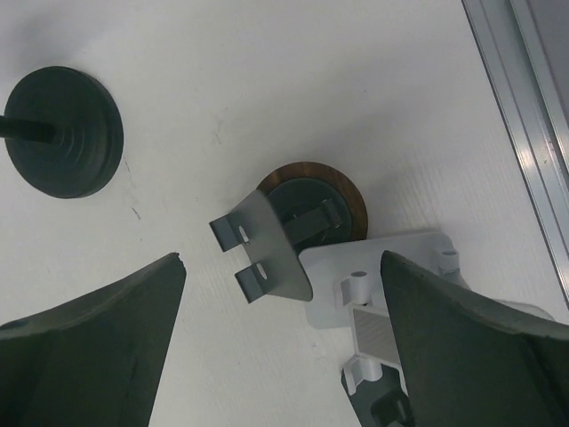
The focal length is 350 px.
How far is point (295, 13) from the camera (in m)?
0.251
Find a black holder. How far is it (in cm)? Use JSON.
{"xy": [60, 124], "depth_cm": 28.9}
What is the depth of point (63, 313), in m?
0.083
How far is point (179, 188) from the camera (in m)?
0.291
